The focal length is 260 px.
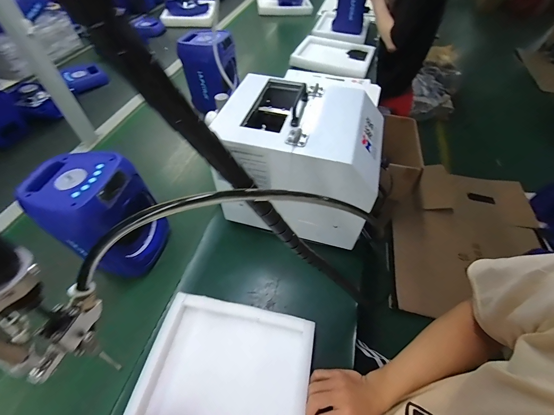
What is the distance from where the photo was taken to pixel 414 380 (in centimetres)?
44.2

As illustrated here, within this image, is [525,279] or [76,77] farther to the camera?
[76,77]

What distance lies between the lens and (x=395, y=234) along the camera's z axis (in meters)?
1.426

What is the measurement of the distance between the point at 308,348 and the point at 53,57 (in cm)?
173.0

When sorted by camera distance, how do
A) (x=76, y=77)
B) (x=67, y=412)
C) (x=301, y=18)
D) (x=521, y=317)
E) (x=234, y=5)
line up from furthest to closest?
(x=234, y=5)
(x=301, y=18)
(x=76, y=77)
(x=67, y=412)
(x=521, y=317)

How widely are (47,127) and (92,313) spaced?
4.879 ft

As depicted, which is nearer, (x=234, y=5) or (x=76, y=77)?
(x=76, y=77)

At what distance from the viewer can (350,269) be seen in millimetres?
643

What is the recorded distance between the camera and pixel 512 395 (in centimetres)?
24.0

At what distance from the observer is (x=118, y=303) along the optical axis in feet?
2.427

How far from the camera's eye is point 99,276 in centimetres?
71.2

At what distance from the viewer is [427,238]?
4.980 feet

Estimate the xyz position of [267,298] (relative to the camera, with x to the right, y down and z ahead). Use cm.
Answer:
(-2.1, 20.1, 58.3)

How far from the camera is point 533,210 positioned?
164.5 cm

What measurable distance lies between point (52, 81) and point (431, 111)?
8.171 ft

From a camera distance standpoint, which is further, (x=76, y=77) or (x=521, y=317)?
(x=76, y=77)

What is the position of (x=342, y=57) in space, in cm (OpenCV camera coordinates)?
(33.9, -77.4, 135.5)

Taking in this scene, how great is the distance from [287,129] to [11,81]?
1.424 meters

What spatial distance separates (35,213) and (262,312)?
1.460ft

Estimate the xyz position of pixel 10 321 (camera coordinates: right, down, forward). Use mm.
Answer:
(-179, 77, 177)

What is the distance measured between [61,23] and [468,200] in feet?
8.154

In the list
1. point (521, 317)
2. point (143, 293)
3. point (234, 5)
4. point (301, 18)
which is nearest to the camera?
point (521, 317)

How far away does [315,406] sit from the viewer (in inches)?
16.70
